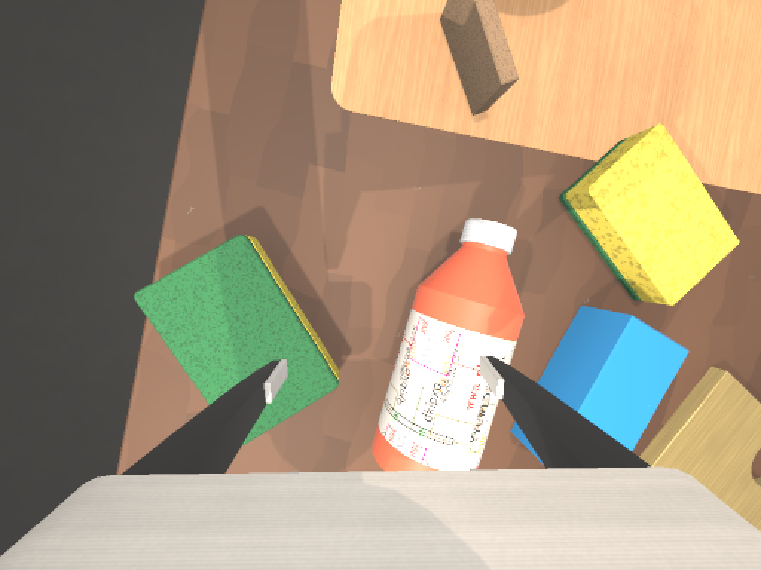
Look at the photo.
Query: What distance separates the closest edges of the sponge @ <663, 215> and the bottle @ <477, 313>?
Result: Around 5.7 centimeters
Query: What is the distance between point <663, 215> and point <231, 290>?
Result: Around 27.0 centimeters
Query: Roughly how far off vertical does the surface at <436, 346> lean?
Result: Around 49 degrees
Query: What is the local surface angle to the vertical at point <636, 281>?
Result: Around 1 degree
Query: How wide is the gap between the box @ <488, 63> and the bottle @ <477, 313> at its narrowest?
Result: Around 7.3 centimeters
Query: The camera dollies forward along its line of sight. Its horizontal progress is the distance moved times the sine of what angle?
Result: Around 9 degrees
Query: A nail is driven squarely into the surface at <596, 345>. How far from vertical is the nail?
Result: Around 90 degrees
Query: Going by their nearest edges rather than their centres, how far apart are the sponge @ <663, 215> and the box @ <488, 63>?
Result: Around 7.8 centimeters
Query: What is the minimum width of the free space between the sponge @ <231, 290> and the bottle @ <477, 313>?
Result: Around 3.0 centimeters
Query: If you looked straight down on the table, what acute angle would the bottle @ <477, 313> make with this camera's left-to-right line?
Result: Around 74 degrees
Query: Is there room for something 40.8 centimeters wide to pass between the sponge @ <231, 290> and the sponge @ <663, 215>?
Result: No
